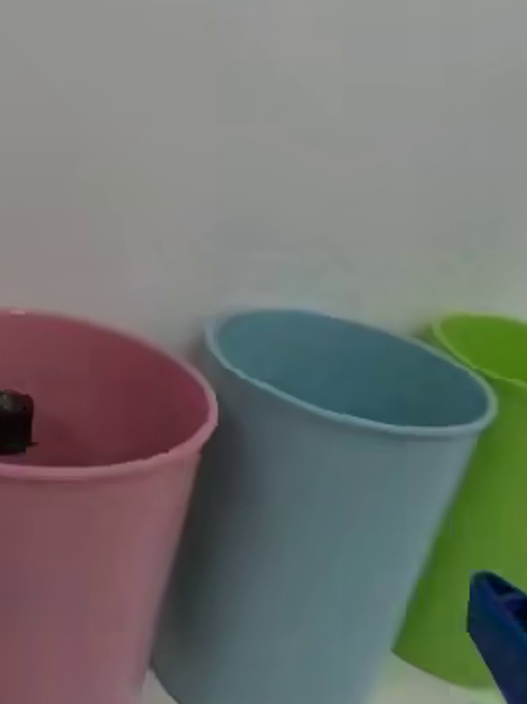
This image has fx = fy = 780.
Prompt: What is the depth value of the surface at (288, 639)? (in centimeters) Digits only.
Response: 42.6

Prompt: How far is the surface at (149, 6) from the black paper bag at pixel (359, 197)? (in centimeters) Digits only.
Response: no black paper bag in view

Prompt: In this image, is the pink bin at pixel (8, 615) over 10 centimeters away from the camera?
Response: yep

Prompt: Camera distance of the surface at (90, 8)? (in centimeters) Digits only.
Response: 37.8

